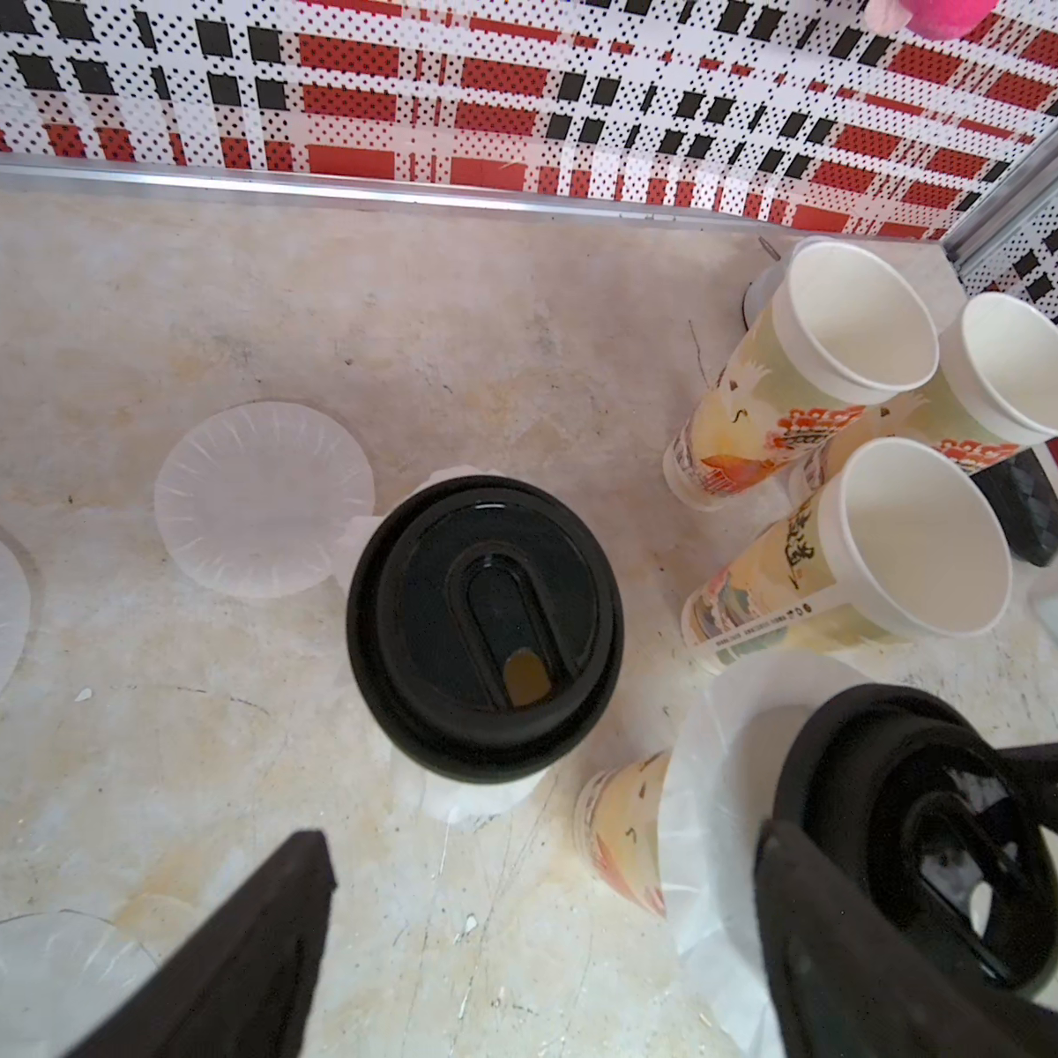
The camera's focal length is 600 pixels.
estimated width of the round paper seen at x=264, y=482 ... 10.5 cm
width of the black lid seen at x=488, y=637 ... 8.2 cm
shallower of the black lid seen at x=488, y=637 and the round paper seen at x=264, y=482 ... the black lid
